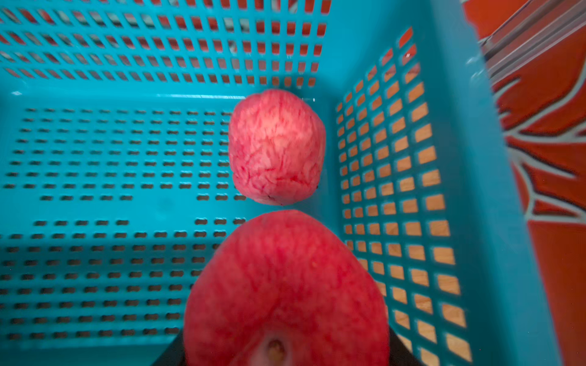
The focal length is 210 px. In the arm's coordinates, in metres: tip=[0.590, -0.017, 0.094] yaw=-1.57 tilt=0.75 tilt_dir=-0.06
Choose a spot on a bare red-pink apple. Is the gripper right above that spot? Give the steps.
Bare red-pink apple: at (285, 303)
Going straight down, the gripper lands at: (288, 295)
Gap right in the picture ≈ -0.003 m
Gap up in the picture ≈ 0.007 m, after correcting for the viewing angle (in raw pixels, the point is below the landing spot)
Picture right, in the arm's axes = (cos(yaw), sin(yaw)) = (cos(-1.57), sin(-1.57)) = (0.001, -1.000)
Picture up, in the arm's axes = (-sin(yaw), cos(yaw)) = (1.000, 0.001)
Move = gap right * picture right + gap up * picture up = -0.003 * (0.001, -1.000) + 0.007 * (1.000, 0.001) = (0.007, 0.003) m
Goal = tip + move = (0.590, -0.017) + (0.007, 0.003) = (0.597, -0.014) m
Distance to move = sqrt(0.007^2 + 0.003^2) = 0.008 m
Lined up (within 0.02 m)? 0.008 < 0.02, so yes
